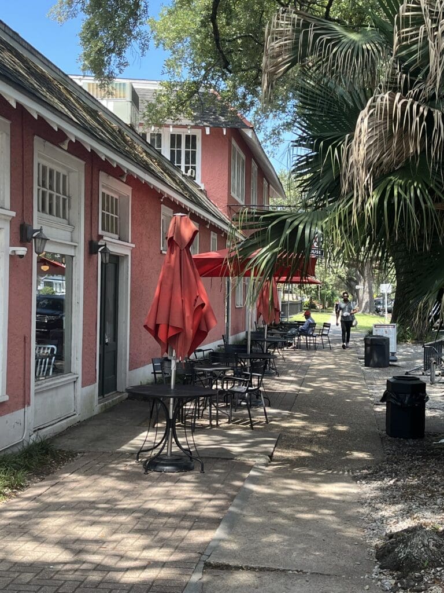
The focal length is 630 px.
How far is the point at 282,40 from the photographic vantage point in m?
6.68

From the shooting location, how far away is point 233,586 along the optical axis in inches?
157

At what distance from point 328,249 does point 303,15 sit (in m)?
2.52

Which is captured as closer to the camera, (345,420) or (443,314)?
(443,314)

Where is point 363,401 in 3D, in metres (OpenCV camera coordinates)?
(2.55, 1.89, 11.41)

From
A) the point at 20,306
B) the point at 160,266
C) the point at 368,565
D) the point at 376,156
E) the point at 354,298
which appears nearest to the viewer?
the point at 368,565

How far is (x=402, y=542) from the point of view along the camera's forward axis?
4336 millimetres

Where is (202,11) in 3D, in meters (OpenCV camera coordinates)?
(-0.50, -7.16, 15.88)

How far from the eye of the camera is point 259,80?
16.3m

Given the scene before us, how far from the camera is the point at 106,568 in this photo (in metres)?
4.17

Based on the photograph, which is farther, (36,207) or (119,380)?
(119,380)

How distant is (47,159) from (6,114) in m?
1.29

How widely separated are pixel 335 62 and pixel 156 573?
16.6 feet

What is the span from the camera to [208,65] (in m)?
16.4

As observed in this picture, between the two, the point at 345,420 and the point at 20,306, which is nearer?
the point at 20,306

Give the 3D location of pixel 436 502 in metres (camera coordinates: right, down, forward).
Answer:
(1.92, 1.84, 5.67)

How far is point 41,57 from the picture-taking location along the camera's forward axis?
962 centimetres

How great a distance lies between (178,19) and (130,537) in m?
15.3

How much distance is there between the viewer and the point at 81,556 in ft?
14.3

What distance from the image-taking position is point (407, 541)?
4.30 m

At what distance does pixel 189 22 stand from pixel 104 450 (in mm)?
12855

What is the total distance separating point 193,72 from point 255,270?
470 inches

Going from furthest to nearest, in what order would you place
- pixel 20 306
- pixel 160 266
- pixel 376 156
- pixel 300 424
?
pixel 160 266, pixel 300 424, pixel 20 306, pixel 376 156
